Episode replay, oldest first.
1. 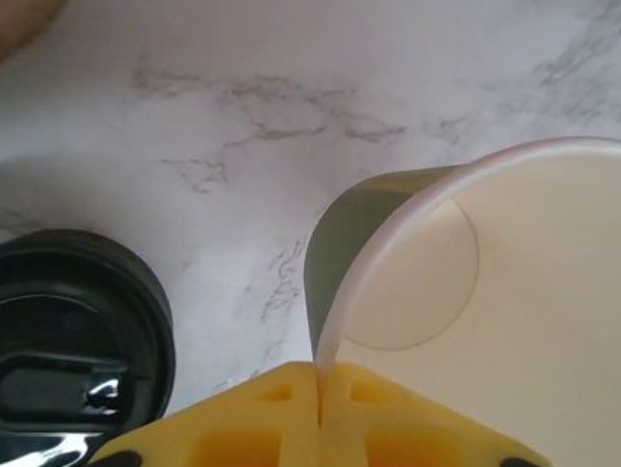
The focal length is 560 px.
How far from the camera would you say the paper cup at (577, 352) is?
Approximately 14.3cm

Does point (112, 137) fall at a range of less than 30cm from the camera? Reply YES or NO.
YES

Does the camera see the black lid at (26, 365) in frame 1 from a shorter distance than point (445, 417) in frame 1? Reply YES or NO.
NO

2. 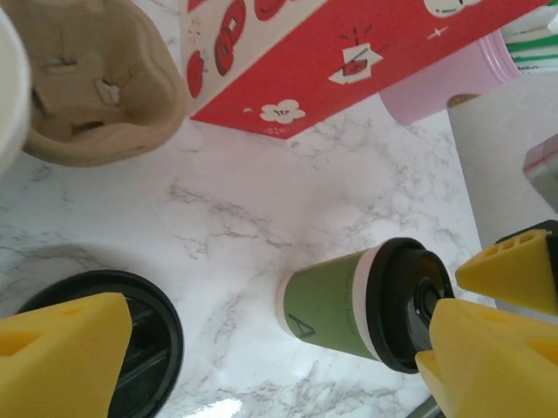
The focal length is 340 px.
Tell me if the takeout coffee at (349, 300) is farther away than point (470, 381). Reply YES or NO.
YES

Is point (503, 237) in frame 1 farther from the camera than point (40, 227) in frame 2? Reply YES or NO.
NO

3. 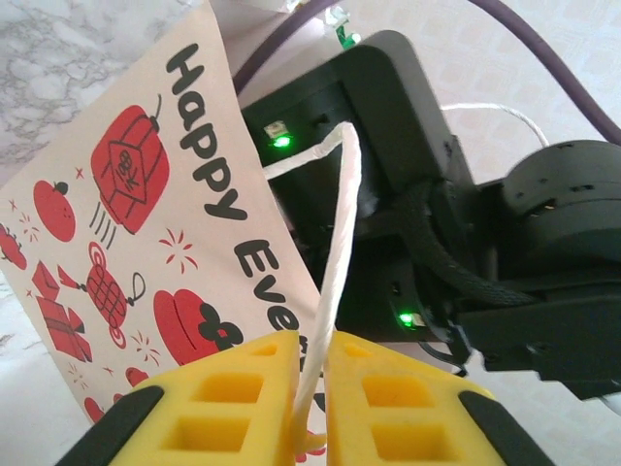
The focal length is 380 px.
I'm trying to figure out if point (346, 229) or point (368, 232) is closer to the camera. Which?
Point (346, 229)

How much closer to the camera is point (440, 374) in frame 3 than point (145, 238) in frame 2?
17.1cm

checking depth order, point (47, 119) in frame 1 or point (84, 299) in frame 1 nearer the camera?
Point (84, 299) in frame 1

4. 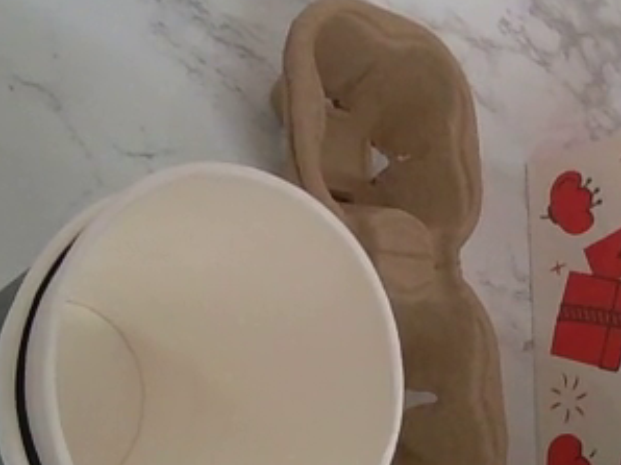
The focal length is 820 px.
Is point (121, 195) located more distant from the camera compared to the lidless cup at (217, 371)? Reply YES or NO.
NO

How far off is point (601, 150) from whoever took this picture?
Approximately 43.6cm

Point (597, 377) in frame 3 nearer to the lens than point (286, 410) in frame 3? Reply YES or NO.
NO

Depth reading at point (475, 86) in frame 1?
Approximately 27.7cm

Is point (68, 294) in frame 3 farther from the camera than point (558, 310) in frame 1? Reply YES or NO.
YES

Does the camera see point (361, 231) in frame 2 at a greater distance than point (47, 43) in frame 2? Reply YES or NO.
YES

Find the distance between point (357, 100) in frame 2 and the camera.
Approximately 27.3cm

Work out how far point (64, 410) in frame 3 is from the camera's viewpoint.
Approximately 28.8cm

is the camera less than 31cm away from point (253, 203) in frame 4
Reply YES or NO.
YES

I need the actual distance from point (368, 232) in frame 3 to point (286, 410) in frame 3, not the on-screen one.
Approximately 8.2cm

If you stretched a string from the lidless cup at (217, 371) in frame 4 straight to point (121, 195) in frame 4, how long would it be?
Approximately 9.2cm

